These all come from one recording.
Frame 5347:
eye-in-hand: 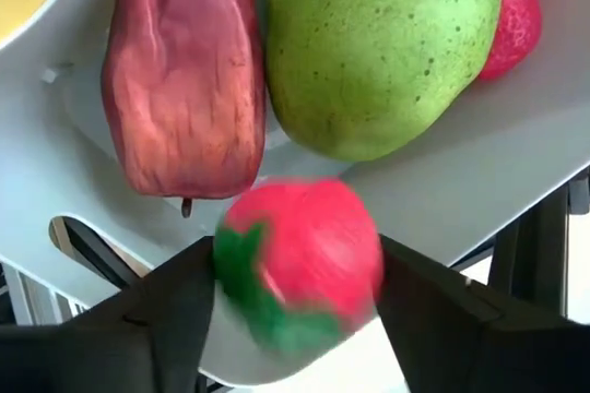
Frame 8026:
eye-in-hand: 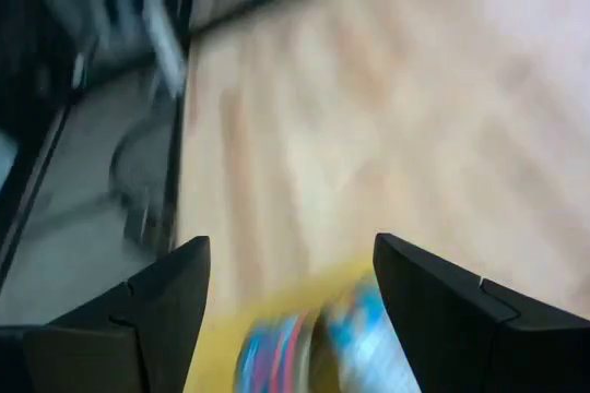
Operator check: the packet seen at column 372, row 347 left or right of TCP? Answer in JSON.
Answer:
{"result": "right"}
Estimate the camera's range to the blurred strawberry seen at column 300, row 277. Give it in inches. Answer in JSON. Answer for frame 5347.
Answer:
{"result_in": 3.2}
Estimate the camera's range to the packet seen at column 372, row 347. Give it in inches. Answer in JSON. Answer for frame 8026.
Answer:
{"result_in": 6.9}
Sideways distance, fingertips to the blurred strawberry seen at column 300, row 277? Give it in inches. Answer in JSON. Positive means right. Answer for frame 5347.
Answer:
{"right_in": -0.1}
